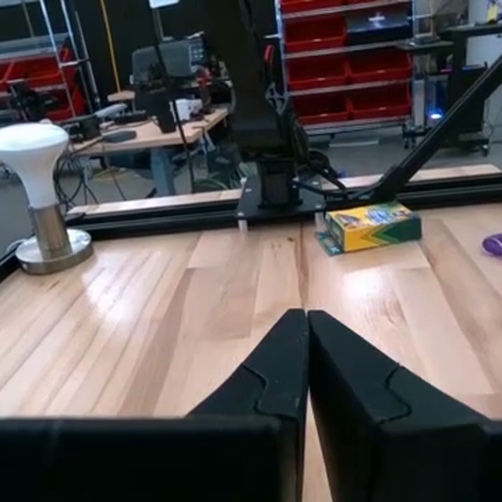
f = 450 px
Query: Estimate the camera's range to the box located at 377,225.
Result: approx. 52.9 centimetres
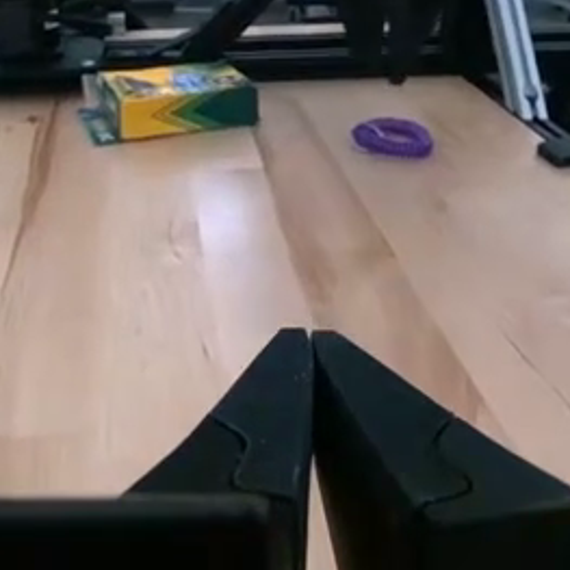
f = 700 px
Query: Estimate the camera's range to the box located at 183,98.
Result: approx. 46.6 centimetres
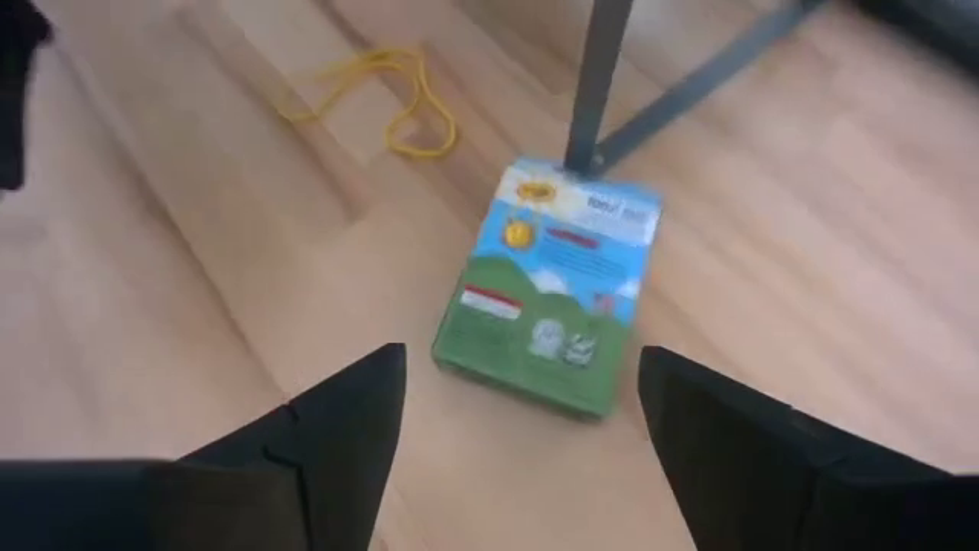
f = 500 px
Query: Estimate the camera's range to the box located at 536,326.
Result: approx. 20.1 centimetres
